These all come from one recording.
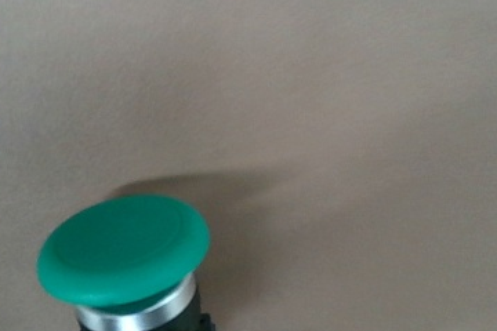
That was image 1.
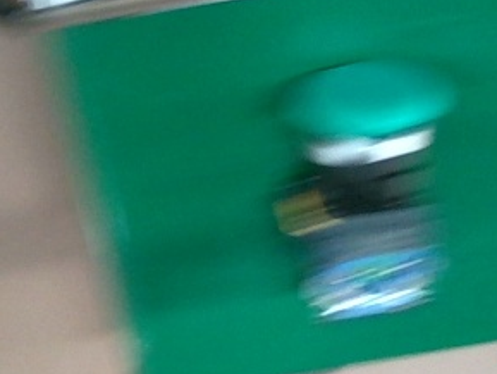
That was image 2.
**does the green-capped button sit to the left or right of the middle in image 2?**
right

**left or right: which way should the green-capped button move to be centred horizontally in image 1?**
right

